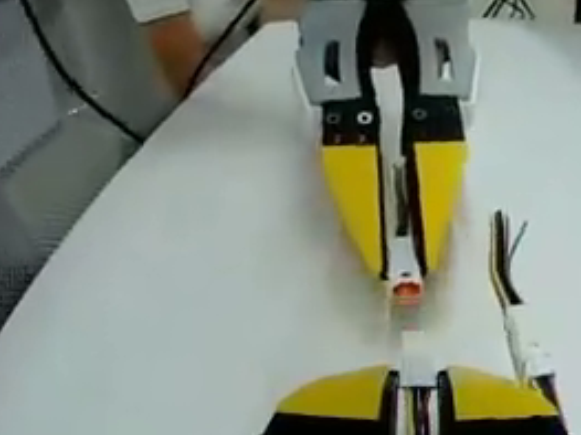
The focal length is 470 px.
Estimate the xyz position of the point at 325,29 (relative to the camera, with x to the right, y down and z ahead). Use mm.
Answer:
(13, -80, 188)

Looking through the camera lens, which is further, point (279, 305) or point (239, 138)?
point (239, 138)

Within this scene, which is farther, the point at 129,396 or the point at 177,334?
the point at 177,334

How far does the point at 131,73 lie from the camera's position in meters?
0.354

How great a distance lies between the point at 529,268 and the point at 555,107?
0.625ft

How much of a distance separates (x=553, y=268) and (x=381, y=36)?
132mm

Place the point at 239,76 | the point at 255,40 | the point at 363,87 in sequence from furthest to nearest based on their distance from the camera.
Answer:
the point at 255,40, the point at 239,76, the point at 363,87

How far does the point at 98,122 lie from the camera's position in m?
0.322

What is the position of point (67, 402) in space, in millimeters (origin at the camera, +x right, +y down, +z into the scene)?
(-93, 74, 161)

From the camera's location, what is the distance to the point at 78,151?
303 mm

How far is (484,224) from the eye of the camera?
21.2 centimetres

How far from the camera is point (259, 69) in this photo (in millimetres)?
435

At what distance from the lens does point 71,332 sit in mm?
192

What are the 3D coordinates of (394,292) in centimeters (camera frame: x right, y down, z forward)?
(3.7, 2.8, 16.8)

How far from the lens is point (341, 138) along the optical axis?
179 millimetres

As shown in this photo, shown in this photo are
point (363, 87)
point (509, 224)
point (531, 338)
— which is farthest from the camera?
point (509, 224)

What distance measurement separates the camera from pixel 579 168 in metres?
0.236

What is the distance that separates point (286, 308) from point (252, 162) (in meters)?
0.125

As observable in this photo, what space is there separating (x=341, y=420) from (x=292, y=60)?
16.10 inches

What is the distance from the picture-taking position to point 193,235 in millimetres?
238

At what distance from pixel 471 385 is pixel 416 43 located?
0.140m

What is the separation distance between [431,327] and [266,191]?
0.419 ft

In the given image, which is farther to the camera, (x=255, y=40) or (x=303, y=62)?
(x=255, y=40)
